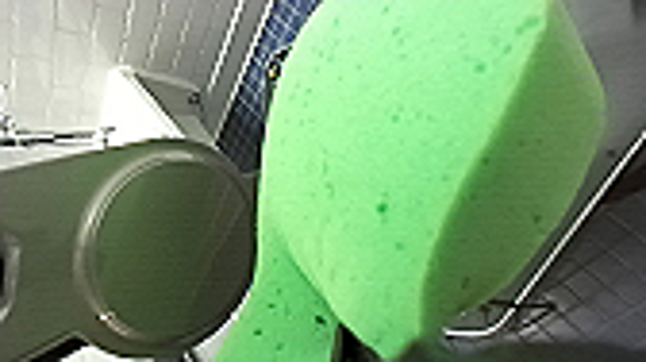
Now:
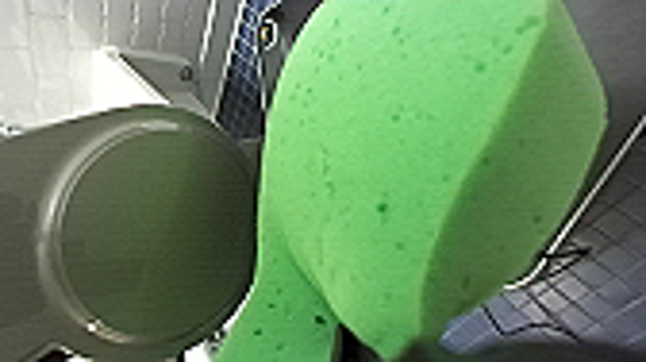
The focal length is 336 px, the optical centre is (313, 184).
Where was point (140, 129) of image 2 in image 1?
[163, 159]
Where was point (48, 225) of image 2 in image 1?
[84, 236]
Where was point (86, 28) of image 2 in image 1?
[106, 48]
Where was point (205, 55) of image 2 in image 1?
[214, 84]
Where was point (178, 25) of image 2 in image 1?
[193, 53]
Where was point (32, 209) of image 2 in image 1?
[73, 217]
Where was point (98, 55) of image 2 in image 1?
[113, 73]
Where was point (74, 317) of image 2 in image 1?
[91, 310]
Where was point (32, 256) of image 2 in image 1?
[68, 255]
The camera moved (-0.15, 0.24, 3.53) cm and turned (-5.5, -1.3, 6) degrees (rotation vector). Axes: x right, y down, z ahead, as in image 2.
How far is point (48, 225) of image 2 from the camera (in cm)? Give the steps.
Match in image 1: (84, 236)
Lens distortion: small
With the camera's turn undone = (84, 236) rotated by (5.5, 1.3, -6) degrees = (103, 225)
Parallax in x = 103 - 48 = 55 px
Pixels from centre = 103 - 313 = -210 px
Depth = (focal length * move right - pixels from centre * move ahead) / parallax = (336 * (-0.15) - (-210) * 3.53) / 55 = (-50.4 - (-741.3)) / 55 = 690.9 / 55 = 12.6 cm
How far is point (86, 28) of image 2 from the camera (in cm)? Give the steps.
Match in image 1: (106, 48)
Lens distortion: small
With the camera's turn undone = (106, 48) rotated by (5.5, 1.3, -6) degrees = (93, 34)
Parallax in x = 93 - 86 = 7 px, too small to triangulate
Depth by eye ≈ 95.3 cm
